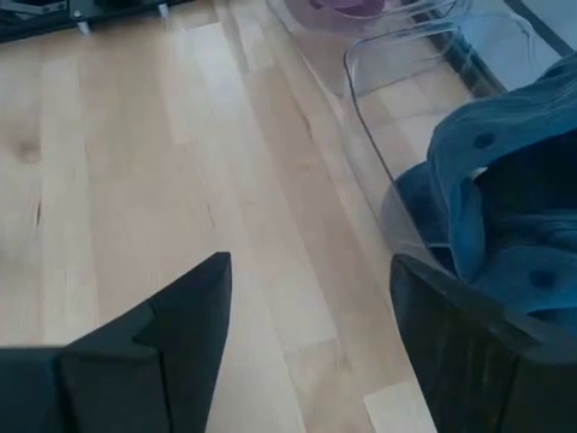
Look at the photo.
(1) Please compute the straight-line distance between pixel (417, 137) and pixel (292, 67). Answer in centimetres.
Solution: about 17.2 centimetres
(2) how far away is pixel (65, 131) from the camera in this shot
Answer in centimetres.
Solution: about 43.1 centimetres
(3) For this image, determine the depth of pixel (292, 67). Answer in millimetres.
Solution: about 473 millimetres
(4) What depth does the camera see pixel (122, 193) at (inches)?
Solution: about 15.4 inches
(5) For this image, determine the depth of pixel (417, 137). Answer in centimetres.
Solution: about 41.7 centimetres
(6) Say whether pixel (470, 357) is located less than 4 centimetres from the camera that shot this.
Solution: nope
